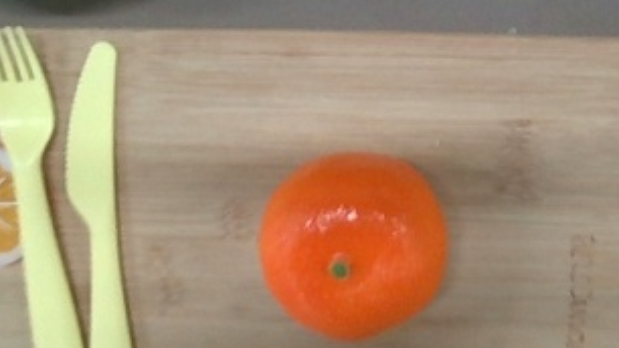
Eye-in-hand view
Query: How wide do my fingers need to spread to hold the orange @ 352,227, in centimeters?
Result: 7.2 centimeters.
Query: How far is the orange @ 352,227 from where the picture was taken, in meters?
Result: 0.286 meters.
